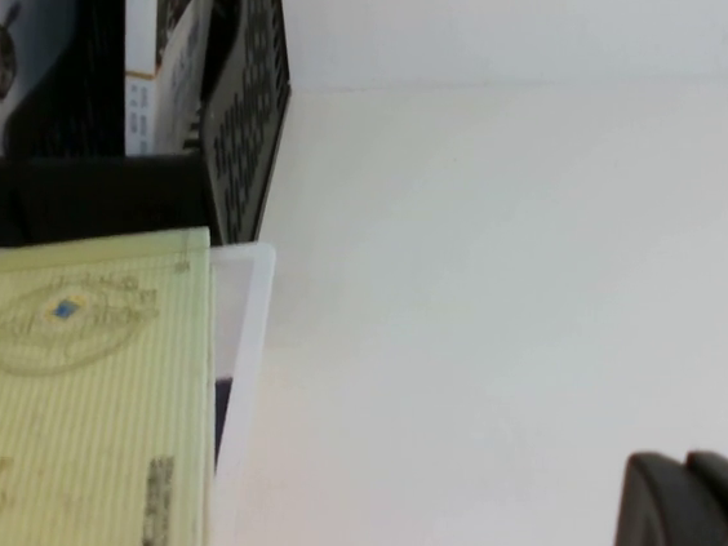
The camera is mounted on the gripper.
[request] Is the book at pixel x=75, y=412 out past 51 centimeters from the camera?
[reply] No.
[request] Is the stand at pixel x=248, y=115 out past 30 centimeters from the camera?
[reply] Yes.
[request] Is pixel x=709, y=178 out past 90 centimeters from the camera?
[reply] No.
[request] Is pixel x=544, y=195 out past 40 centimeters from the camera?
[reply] Yes.
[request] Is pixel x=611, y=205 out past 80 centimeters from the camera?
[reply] No.
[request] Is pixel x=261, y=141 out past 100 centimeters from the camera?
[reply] No.
